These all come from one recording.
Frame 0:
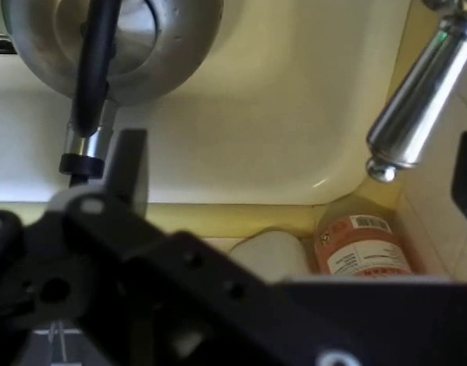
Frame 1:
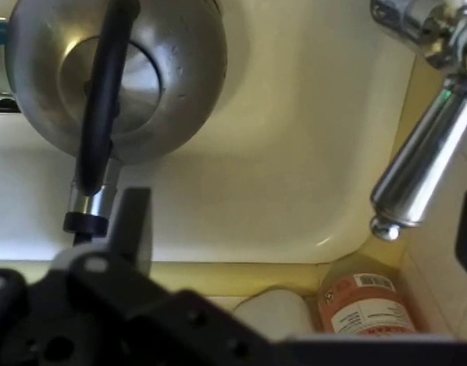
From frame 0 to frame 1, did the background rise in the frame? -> no
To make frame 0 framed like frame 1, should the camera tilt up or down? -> up
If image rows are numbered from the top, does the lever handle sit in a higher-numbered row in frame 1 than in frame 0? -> yes
